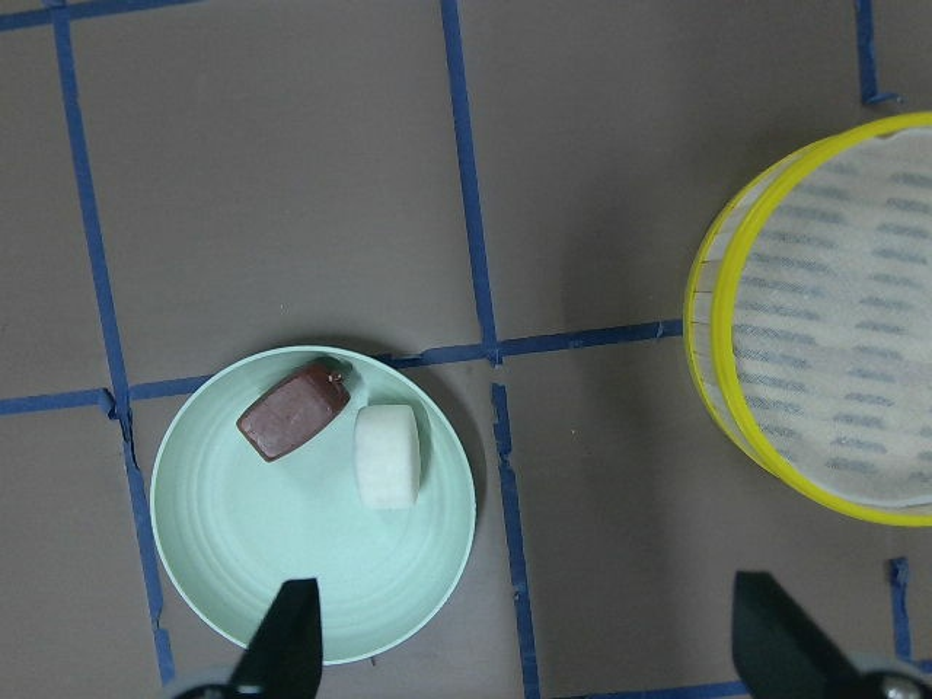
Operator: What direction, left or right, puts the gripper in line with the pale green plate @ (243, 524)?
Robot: The pale green plate @ (243, 524)? left.
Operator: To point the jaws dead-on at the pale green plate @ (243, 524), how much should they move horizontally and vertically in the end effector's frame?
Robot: You'd move 16.2 cm left and 8.6 cm down.
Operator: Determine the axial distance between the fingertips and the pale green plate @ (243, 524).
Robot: Roughly 27.1 cm.
